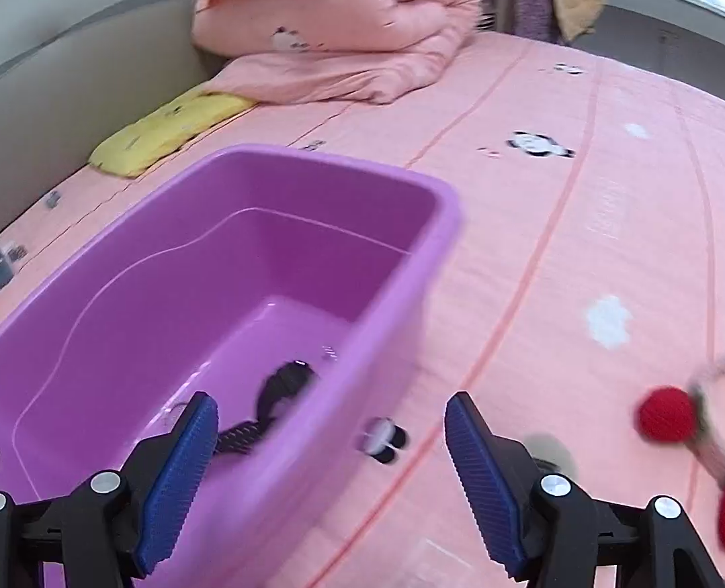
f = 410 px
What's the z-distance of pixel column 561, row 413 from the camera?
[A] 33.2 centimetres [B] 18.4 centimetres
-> A
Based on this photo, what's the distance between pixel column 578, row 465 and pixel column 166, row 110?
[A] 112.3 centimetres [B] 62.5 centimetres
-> A
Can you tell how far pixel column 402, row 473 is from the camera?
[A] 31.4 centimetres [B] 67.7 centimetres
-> A
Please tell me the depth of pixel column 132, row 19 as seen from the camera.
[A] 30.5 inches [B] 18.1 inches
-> A
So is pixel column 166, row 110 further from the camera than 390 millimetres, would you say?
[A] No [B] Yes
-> B
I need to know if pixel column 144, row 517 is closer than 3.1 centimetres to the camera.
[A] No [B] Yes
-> A
